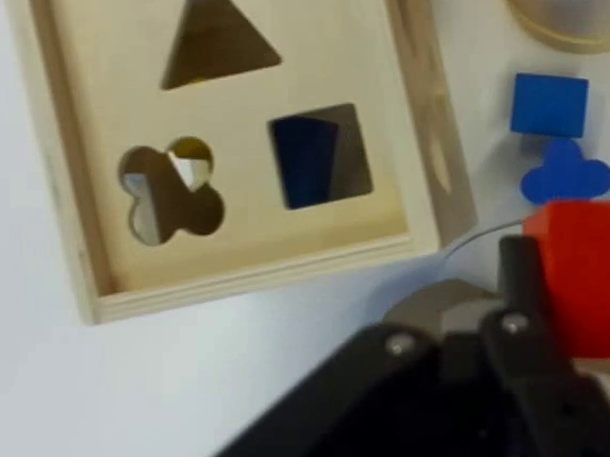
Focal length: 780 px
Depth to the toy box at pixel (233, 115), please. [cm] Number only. 30.1
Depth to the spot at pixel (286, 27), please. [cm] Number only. 29.3
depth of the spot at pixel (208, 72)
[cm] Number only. 31.3
